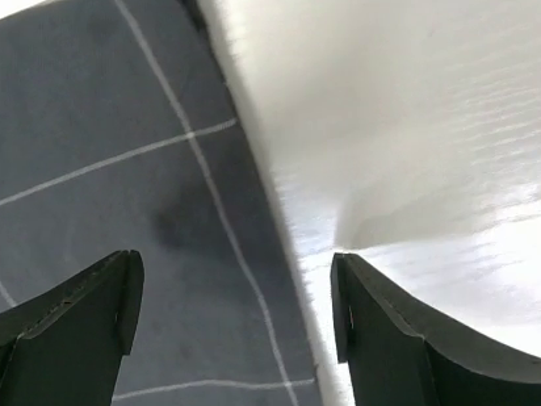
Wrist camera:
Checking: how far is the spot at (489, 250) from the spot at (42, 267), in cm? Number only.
14.3

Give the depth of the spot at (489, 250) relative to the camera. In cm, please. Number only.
14.5

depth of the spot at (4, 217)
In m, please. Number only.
0.168

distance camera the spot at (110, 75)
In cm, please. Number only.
14.0

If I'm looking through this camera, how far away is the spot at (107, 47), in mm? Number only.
136

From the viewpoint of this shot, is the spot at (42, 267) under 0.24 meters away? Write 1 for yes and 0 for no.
1

